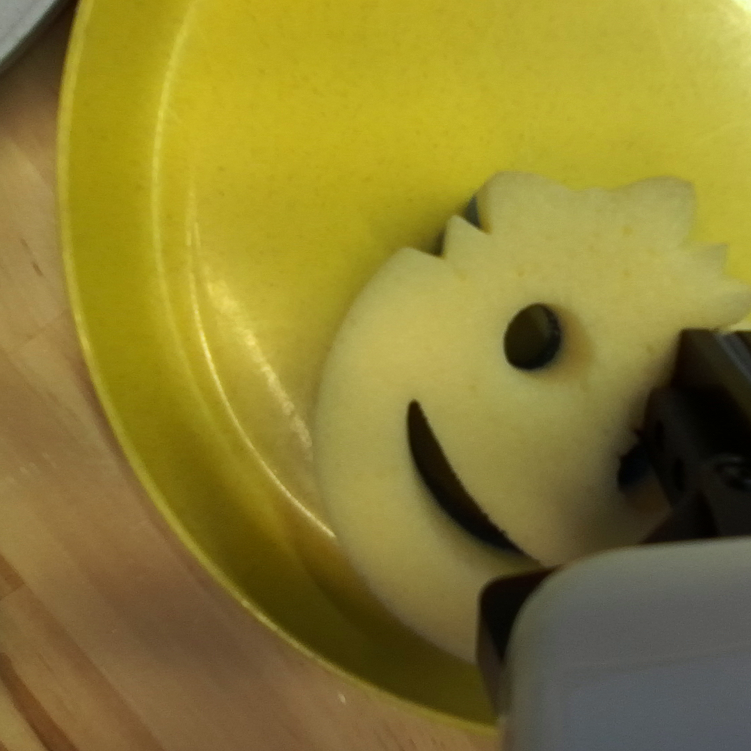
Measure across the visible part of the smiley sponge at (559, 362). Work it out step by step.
Actual size ~ 9.8 cm
Edge pixels: (338, 538), (709, 245)
Apparent size = sqrt((709 - 338)**2 + (538 - 245)**2) = 473 px
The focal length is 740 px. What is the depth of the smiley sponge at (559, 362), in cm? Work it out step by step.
Depth = focal length * actual size / apparent size = 740 * 9.8 / 473 = 15.3 cm
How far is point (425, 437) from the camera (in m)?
0.156
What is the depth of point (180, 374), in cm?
18.1
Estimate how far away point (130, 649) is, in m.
0.200
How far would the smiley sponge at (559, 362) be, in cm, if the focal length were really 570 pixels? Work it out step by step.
Depth = focal length * actual size / apparent size = 570 * 9.8 / 473 = 11.8 cm
